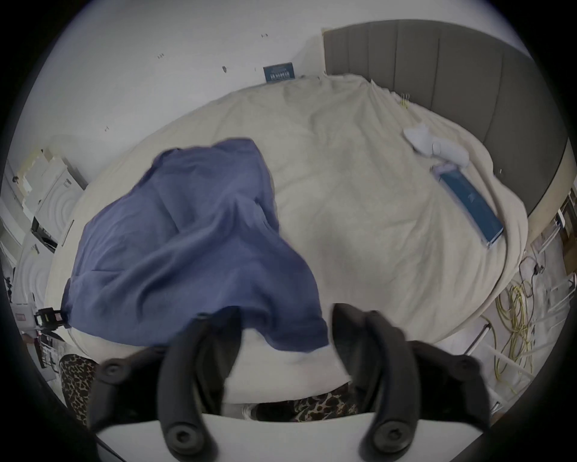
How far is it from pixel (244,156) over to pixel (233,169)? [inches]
The Euclidean distance from pixel (244,156) to pixel (233,169) measures 1.2 in.
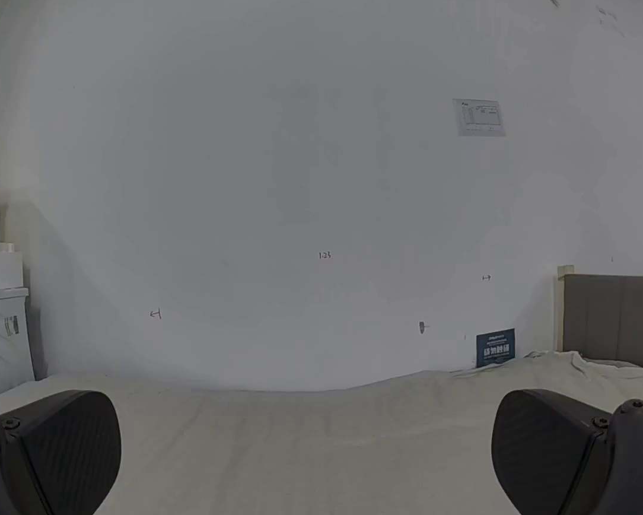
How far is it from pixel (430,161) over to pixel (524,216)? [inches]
The Euclidean distance from pixel (430,161) to pixel (524,216) measures 18.1 in.
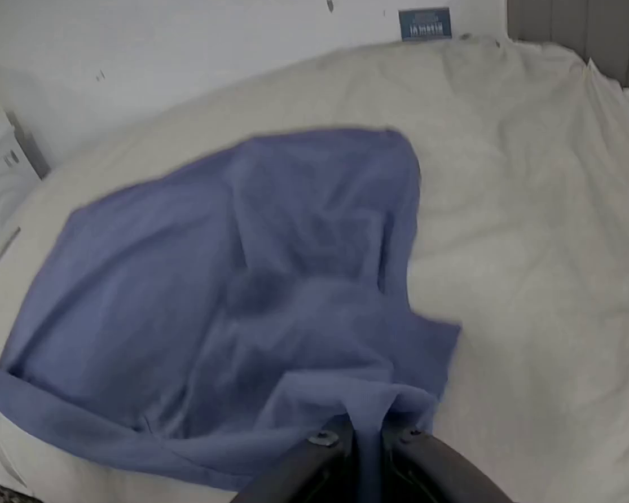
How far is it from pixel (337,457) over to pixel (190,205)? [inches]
The Euclidean distance from pixel (337,457) to pixel (190,205) measures 15.2 in.
